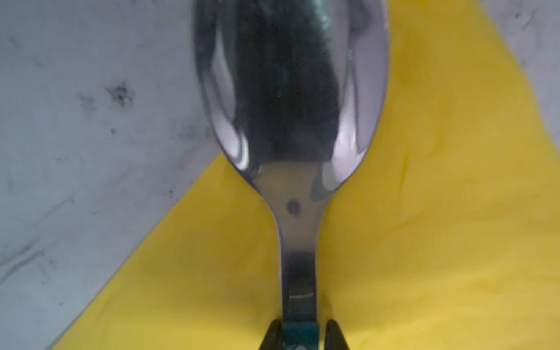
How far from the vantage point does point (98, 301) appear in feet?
0.327

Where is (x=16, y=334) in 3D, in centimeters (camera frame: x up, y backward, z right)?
(-5.9, -10.9, -10.3)

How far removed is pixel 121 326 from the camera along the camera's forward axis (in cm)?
10.2

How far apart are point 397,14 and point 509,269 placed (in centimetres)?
8.6

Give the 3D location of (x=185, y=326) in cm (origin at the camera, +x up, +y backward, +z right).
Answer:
(-5.4, -9.9, -3.5)

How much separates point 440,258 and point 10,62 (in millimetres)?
136

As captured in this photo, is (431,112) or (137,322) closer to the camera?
(431,112)

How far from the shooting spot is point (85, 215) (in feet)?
0.293

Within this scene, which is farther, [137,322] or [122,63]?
[137,322]

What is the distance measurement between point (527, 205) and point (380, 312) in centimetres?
5.9

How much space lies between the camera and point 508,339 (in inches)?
3.47

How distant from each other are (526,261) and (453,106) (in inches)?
2.35

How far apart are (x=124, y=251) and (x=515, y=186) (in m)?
0.128

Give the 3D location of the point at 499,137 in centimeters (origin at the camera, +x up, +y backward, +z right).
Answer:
(1.0, -6.8, 6.3)

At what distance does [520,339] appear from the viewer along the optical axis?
8.8cm

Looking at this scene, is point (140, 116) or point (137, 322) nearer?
point (140, 116)

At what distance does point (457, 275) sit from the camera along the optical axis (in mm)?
83

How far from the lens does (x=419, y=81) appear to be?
65mm

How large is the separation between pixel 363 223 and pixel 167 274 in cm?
7.0

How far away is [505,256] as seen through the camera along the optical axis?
7.8cm

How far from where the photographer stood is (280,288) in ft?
0.293
